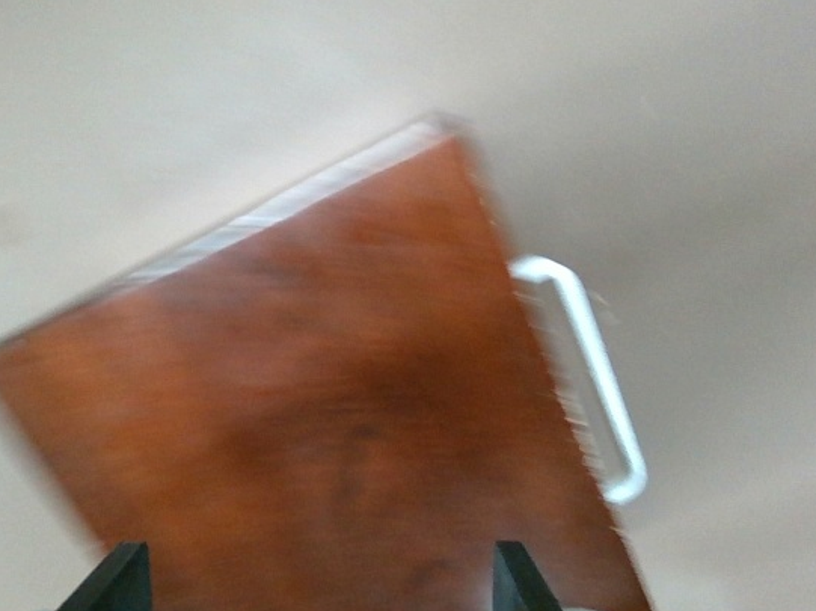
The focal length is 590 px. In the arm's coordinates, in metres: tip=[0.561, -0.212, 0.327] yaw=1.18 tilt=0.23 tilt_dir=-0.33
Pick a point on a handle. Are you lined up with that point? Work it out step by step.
Handle: at (595, 379)
Spot straight below the gripper: (335, 392)
Gap right in the picture ≈ 0.217 m
Gap up in the picture ≈ -0.080 m (as if seen from straight overhead; perspective puts the point's pixel above the landing spot)
Picture right, in the arm's axes = (cos(yaw), sin(yaw)) = (cos(1.18), sin(1.18)) = (0.381, 0.925)
Picture up, in the arm's axes = (-sin(yaw), cos(yaw)) = (-0.925, 0.381)
Move = gap right × picture right + gap up × picture up = 0.217 × (0.381, 0.925) + (-0.080) × (-0.925, 0.381) = (0.157, 0.170) m
New position = tip + move = (0.561, -0.212) + (0.157, 0.170) = (0.718, -0.042) m
Length of the move = √(0.157² + 0.170²) = 0.231 m
Lined up (within 0.02 m)? 0.231 ≥ 0.02, so no
